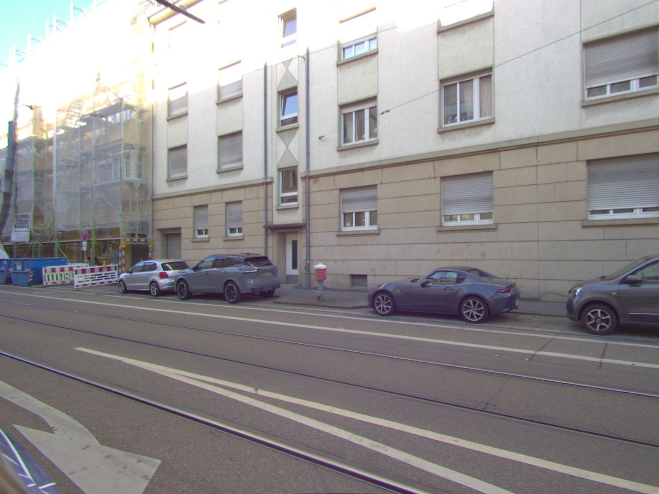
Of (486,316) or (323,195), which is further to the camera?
(323,195)

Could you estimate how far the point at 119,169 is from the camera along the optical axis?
2197cm

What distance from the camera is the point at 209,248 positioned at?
20.5m

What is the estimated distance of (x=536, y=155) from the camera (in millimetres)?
11899

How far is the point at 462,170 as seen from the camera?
1316cm

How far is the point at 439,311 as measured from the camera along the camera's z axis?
976cm

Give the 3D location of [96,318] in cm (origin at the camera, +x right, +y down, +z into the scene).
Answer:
(-581, 175, 1044)

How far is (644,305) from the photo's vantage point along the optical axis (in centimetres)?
741

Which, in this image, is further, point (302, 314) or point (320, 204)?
point (320, 204)

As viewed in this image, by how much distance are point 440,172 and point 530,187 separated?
9.25 feet

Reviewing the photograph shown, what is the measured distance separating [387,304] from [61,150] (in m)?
24.9

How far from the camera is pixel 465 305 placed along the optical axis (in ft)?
31.0

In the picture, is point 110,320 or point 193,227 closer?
point 110,320

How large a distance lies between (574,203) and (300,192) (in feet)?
40.2

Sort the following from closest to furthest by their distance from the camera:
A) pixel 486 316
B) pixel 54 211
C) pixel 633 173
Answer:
pixel 486 316, pixel 633 173, pixel 54 211

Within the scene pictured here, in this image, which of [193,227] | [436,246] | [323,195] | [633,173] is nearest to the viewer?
[633,173]

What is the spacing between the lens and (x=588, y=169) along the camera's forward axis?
36.9ft

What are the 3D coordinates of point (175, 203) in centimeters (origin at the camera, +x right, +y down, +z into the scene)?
(-820, -225, 2211)

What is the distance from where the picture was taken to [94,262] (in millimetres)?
23634

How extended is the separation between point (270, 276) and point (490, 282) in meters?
7.61

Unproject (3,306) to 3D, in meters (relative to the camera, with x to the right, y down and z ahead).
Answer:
(-10.66, 1.89, 13.72)

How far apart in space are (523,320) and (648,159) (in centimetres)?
549

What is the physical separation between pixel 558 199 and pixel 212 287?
11243 mm
